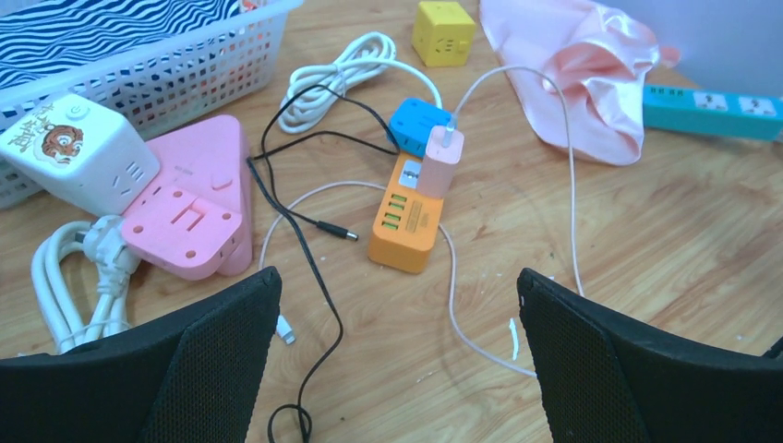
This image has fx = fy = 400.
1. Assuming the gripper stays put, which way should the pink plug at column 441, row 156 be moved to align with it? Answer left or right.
Left
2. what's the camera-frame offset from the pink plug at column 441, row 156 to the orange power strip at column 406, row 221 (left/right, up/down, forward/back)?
Left: 2.7 cm, down: 5.0 cm, forward: 0.7 cm
